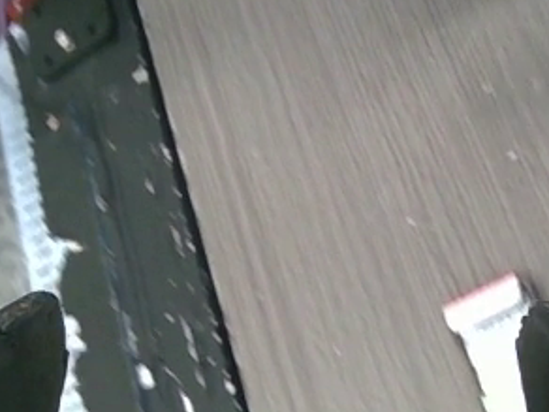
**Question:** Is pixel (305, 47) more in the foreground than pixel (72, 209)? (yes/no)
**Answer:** Yes.

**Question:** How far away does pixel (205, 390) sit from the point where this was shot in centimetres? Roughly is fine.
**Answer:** Roughly 43 centimetres.

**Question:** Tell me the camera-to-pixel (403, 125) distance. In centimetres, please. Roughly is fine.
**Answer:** Somewhere near 40 centimetres.

